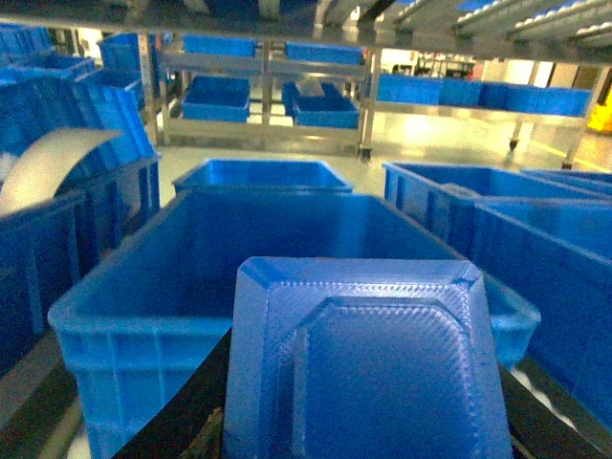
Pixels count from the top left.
For this image, determine the depth of the surface at (335, 398).
5.9 cm
Quick one: how much further out is the surface at (291, 175) than the surface at (565, 377)?
60.9 cm
Which is the closer of the two, the surface at (438, 352) or the surface at (373, 39)?
the surface at (438, 352)
Checking: how far is the surface at (311, 347) from my camera right now?
6.0 cm
